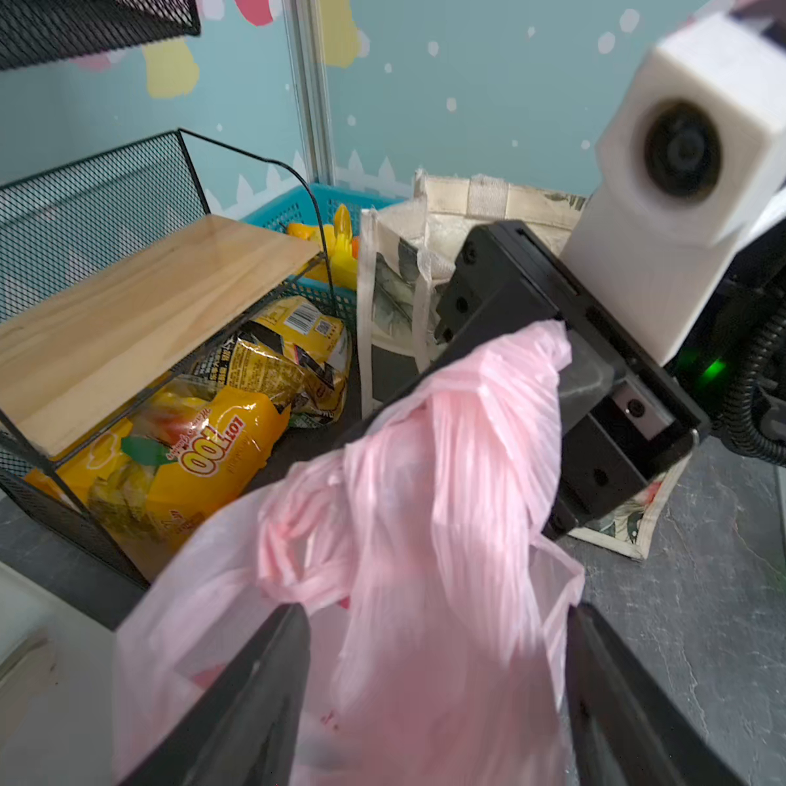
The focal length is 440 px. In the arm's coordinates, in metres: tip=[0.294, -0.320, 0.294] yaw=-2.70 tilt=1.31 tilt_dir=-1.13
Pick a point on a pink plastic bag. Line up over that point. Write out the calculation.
Pink plastic bag: at (396, 536)
Going straight down, the gripper lands at: (429, 633)
Error right in the picture ≈ -0.007 m
Error up in the picture ≈ 0.016 m
Picture right, in the arm's axes = (cos(yaw), sin(yaw)) = (cos(-2.70), sin(-2.70)) = (-0.904, -0.427)
Picture up, in the arm's axes = (-sin(yaw), cos(yaw)) = (0.427, -0.904)
Move = error right × picture right + error up × picture up = -0.007 × (-0.904, -0.427) + 0.016 × (0.427, -0.904) = (0.013, -0.011) m
New position = tip + move = (0.294, -0.320) + (0.013, -0.011) = (0.307, -0.331) m
Distance to move = √(0.013² + (-0.011)²) = 0.017 m
Lined up before moving (within 0.02 m)? 0.017 < 0.02, so yes
